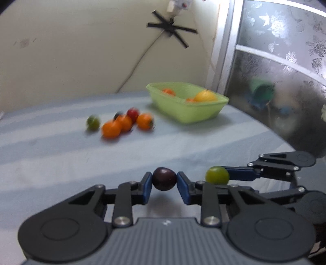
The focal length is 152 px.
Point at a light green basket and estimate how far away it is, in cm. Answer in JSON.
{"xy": [183, 110], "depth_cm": 29.9}
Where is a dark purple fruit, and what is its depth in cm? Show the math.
Location: (164, 178)
Edges: (161, 190), (166, 167)
Apparent size = √((166 - 161)² + (190 - 167)²) = 24 px
True size ≈ 2.3 cm
Depth = focal length × true size / apparent size = 152 × 2.3 / 24 = 14.6 cm
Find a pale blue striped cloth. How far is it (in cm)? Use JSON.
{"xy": [61, 159], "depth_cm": 18.1}
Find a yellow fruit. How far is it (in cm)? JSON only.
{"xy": [205, 96], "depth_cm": 35.2}
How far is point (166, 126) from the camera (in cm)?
30.4
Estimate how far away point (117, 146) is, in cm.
22.7
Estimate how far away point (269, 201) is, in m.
0.066
